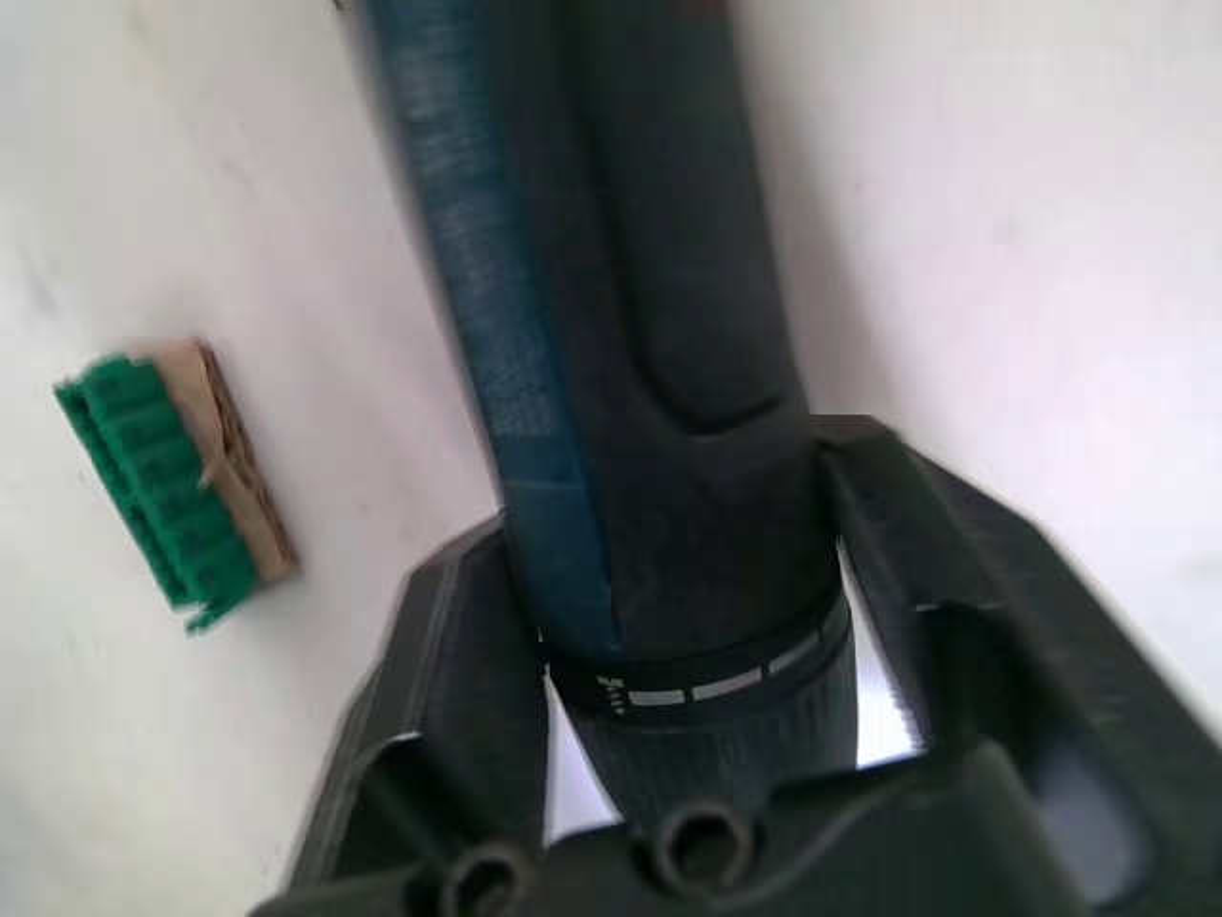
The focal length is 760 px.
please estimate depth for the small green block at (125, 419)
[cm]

Approximately 14.2cm

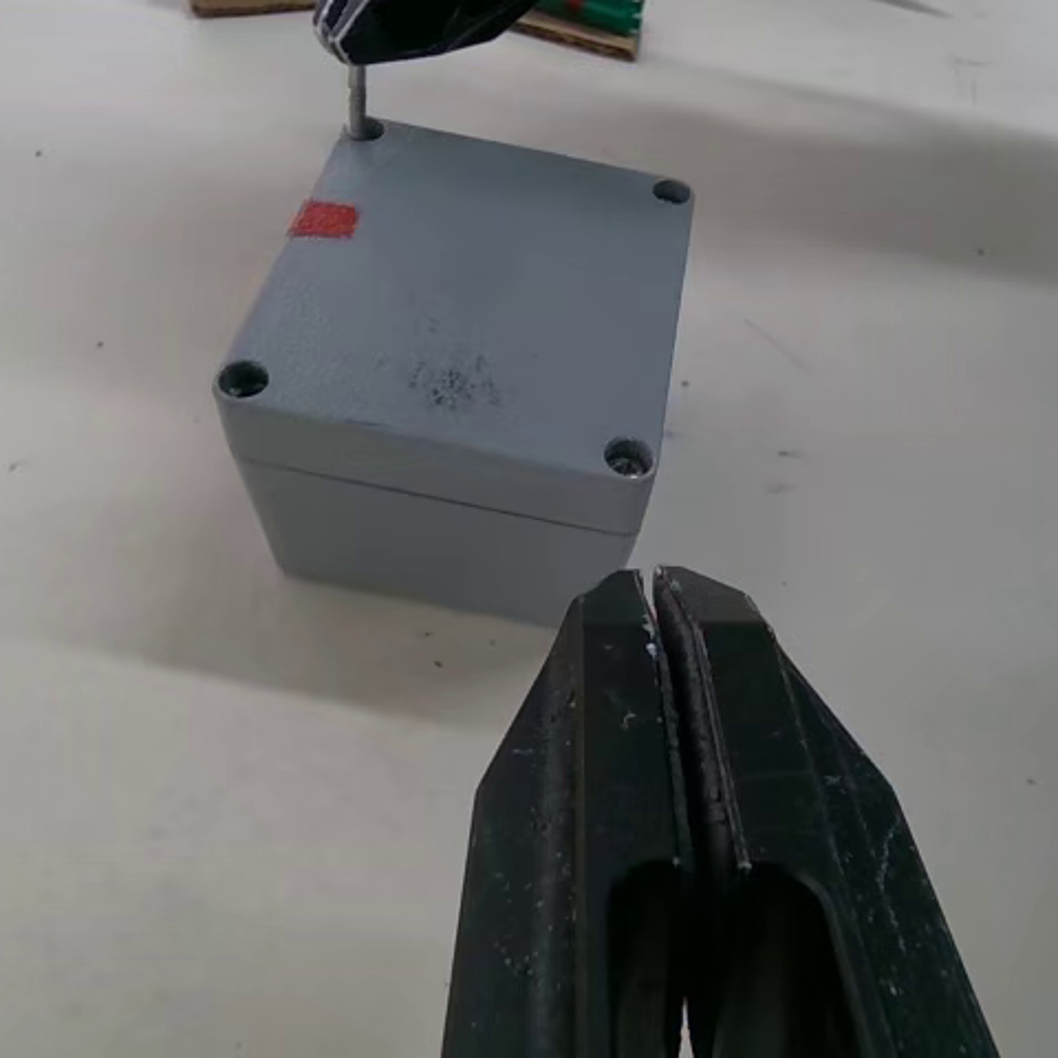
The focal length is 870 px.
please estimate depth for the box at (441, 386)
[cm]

Approximately 14.1cm

